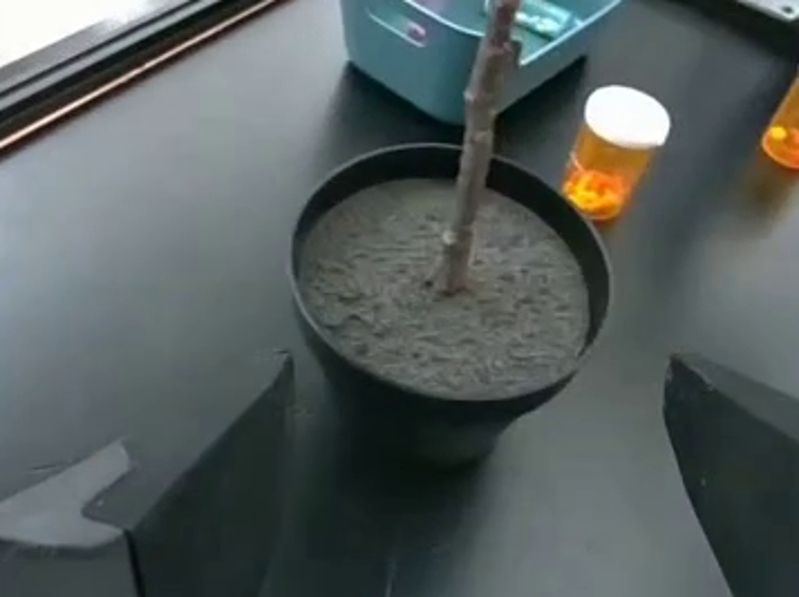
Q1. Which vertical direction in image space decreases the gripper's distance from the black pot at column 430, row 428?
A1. down

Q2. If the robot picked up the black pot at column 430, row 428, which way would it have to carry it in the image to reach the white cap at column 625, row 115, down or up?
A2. up

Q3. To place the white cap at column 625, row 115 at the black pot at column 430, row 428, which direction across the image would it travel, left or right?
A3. left

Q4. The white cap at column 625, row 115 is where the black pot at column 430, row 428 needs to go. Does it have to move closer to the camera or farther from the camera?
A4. farther

